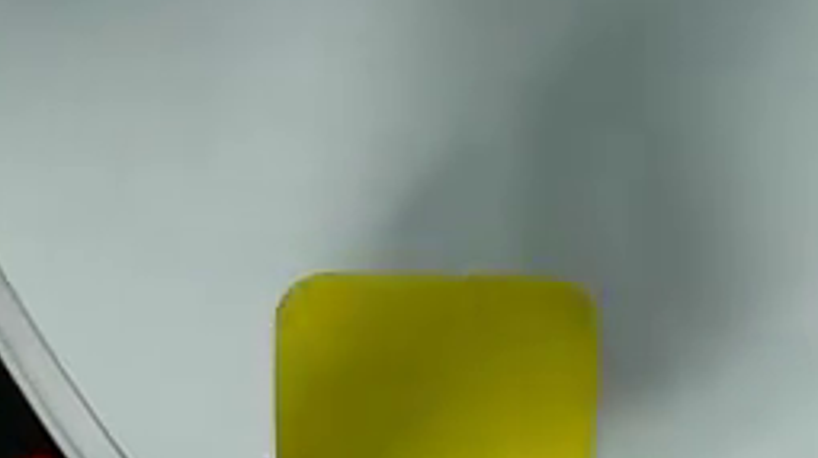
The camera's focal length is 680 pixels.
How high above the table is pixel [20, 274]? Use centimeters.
0.0 centimeters
